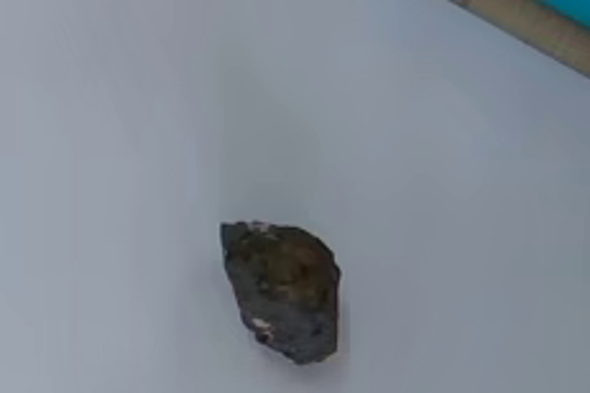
Estimate depth: the dark brown mineral near (279, 269). Measure in inches. Tell me briefly. -> Estimated at 7 inches.
